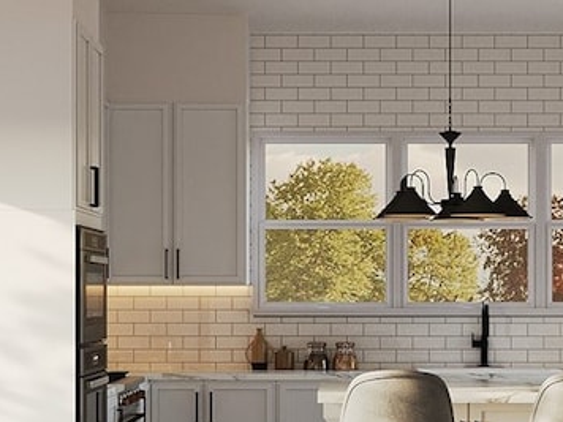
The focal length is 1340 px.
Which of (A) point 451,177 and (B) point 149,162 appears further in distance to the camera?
(B) point 149,162

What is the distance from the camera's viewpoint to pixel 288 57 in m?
8.70

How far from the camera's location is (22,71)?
567 centimetres

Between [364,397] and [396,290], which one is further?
[396,290]

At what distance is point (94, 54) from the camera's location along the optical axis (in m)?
6.13

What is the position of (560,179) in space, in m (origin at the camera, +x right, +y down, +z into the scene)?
(1.81, -0.21, 8.61)

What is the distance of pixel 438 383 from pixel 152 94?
12.0ft

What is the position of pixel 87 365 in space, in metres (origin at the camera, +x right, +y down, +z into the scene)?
(-0.85, 0.68, 5.89)

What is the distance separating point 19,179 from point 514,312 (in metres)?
3.94

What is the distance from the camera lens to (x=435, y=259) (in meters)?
8.63

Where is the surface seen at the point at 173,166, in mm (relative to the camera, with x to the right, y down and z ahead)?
(-660, -268, 8272)

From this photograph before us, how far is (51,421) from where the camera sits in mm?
5567

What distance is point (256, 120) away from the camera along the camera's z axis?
8.63 meters

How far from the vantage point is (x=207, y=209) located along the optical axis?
8.25m

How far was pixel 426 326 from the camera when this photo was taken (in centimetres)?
855

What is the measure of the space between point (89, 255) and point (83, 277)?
0.17 metres

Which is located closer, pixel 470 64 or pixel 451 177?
pixel 451 177

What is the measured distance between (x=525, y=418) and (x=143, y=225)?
3074 millimetres

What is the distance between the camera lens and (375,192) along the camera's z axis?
28.4ft

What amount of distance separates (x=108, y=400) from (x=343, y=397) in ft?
3.76

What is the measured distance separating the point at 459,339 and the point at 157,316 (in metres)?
1.94
